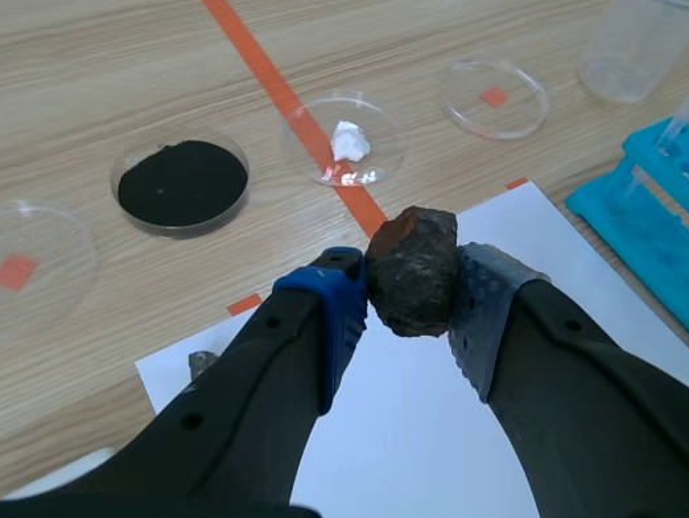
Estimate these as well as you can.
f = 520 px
Q: mineral visible?
A: yes
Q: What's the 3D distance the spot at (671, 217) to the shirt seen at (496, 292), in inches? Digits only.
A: shirt not visible
